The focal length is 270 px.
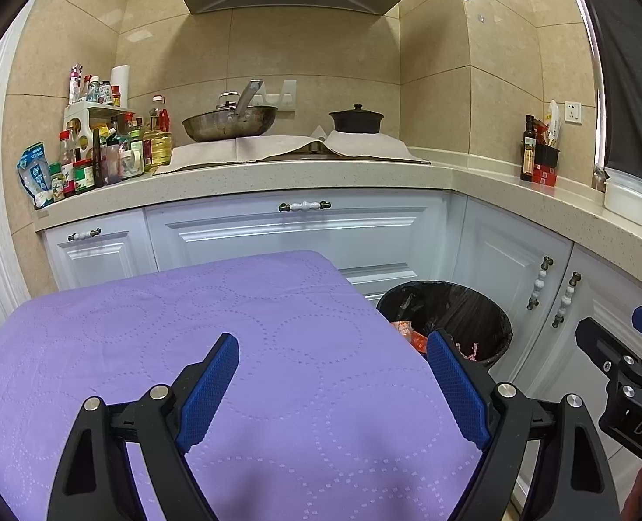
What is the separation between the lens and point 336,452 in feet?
0.582

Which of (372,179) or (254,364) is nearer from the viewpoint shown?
(254,364)

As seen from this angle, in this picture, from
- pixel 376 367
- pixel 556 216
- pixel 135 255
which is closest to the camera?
pixel 376 367

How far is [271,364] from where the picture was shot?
0.269 metres

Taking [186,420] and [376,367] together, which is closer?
[186,420]

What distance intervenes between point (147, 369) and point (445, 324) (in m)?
0.584

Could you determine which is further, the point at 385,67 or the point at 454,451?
the point at 385,67

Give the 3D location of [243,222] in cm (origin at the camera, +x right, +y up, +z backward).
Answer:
(-18.1, 8.9, -61.0)

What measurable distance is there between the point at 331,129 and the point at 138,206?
854 mm

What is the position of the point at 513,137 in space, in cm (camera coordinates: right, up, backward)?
(69.8, 45.7, -71.6)

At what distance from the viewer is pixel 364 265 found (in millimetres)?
729

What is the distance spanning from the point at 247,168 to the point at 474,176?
533mm

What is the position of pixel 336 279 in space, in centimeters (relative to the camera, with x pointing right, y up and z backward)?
(2.6, -3.2, -45.0)

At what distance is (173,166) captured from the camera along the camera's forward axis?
580 mm

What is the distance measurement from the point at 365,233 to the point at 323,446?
56.3 centimetres

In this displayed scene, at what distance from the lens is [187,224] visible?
579 millimetres

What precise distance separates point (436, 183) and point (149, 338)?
70.8 cm

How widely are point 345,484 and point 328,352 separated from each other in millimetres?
152

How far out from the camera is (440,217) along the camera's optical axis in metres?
0.712

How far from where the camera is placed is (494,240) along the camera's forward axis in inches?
21.72

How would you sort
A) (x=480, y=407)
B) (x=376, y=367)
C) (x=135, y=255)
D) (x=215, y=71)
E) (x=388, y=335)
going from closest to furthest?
(x=480, y=407), (x=376, y=367), (x=388, y=335), (x=135, y=255), (x=215, y=71)

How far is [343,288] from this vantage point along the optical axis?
0.419 meters

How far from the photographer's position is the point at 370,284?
0.761m
